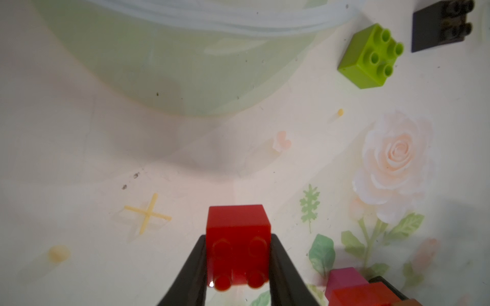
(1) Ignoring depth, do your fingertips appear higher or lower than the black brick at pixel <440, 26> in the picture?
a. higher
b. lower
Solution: b.
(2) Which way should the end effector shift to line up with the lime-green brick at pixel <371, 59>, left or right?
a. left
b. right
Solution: b.
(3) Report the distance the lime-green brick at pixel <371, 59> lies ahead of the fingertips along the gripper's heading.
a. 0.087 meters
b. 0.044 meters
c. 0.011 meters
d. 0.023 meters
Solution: a.
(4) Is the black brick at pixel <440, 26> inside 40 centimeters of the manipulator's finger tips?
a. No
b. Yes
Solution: b.
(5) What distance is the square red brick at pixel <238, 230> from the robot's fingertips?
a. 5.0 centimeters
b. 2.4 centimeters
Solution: b.
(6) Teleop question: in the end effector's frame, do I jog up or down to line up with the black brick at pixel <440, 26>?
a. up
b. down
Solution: a.
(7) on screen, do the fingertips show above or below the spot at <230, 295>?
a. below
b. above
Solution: b.
